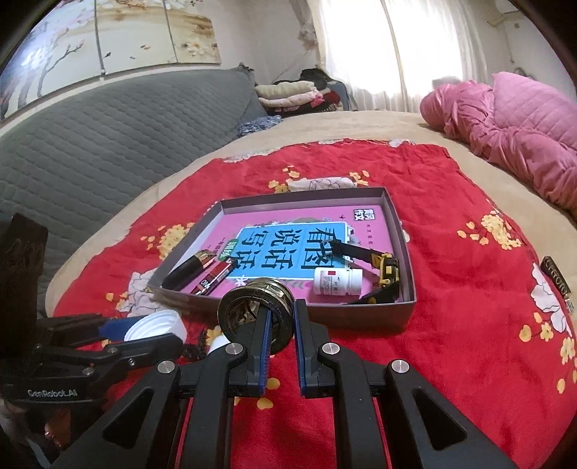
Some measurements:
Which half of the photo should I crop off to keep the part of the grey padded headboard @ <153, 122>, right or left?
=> right
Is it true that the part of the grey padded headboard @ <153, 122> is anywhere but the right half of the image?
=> yes
